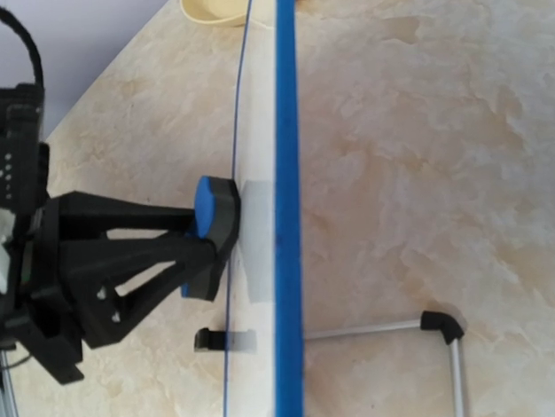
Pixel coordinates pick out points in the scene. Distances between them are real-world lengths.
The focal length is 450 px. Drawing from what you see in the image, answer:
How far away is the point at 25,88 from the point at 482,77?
0.889ft

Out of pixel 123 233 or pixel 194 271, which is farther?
pixel 123 233

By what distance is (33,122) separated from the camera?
165 mm

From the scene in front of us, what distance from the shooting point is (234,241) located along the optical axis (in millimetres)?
236

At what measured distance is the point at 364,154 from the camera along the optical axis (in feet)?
1.013

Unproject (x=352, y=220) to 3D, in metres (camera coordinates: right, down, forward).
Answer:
(0.049, 0.008, 0.295)

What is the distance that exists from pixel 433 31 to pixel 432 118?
78 mm

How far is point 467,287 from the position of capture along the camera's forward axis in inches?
9.46

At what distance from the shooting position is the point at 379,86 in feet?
1.065

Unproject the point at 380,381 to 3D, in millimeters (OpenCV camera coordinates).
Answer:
(59, 98, 245)

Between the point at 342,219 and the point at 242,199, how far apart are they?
0.321ft

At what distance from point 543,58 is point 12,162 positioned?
0.309 m

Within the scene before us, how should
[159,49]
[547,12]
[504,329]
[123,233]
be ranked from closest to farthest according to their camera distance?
[504,329] < [547,12] < [123,233] < [159,49]

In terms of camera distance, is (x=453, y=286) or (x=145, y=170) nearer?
(x=453, y=286)

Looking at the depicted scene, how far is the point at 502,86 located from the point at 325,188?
138 millimetres

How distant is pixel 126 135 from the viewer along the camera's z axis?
47.3 cm

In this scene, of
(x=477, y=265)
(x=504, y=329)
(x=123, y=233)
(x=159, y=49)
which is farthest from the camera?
(x=159, y=49)

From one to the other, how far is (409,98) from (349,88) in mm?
51

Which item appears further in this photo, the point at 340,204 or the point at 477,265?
the point at 340,204

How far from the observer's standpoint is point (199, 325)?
32.6 centimetres

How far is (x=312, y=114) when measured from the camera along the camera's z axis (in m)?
0.347

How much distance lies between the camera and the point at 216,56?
0.442m

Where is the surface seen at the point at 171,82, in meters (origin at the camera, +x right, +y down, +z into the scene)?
(-0.113, -0.135, 0.467)
